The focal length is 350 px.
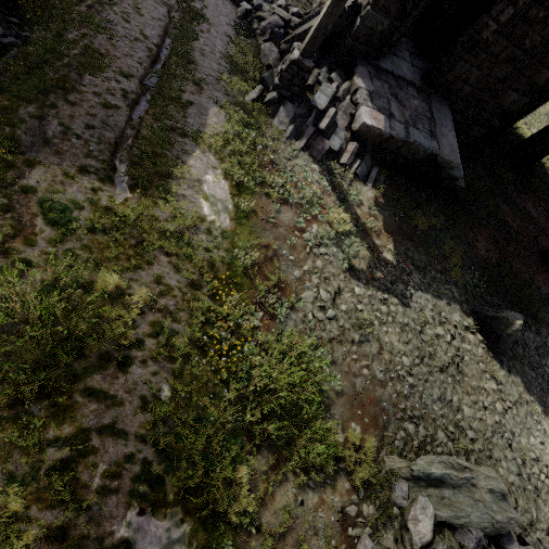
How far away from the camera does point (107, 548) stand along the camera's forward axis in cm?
369

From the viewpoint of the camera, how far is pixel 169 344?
16.6ft

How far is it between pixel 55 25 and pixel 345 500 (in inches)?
392

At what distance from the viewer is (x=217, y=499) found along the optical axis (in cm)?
453

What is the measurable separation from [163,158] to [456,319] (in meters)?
7.71

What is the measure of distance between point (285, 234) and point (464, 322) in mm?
5194

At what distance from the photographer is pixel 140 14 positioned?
782 centimetres

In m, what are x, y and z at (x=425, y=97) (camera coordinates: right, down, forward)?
(4.33, -5.11, 10.67)

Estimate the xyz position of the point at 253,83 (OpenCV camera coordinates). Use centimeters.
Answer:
(-56, -469, 875)

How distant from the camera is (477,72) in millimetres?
10341

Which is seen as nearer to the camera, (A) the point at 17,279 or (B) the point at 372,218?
(A) the point at 17,279

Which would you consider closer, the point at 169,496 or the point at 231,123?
the point at 169,496

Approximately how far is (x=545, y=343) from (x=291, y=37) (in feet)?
36.9

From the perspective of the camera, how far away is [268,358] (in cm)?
544

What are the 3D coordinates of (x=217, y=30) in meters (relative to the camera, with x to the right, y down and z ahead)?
(-1.46, -6.05, 8.87)

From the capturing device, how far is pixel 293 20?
10242 mm

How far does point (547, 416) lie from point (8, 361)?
11.8 m

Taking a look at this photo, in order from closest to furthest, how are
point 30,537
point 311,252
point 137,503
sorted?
point 30,537 → point 137,503 → point 311,252

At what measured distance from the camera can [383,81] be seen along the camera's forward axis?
988 centimetres

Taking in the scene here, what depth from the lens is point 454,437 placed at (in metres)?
7.19

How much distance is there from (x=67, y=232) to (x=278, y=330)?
3.76 meters

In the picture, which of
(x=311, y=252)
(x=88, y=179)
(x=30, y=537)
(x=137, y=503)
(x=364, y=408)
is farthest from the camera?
(x=311, y=252)

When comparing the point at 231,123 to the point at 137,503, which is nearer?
the point at 137,503
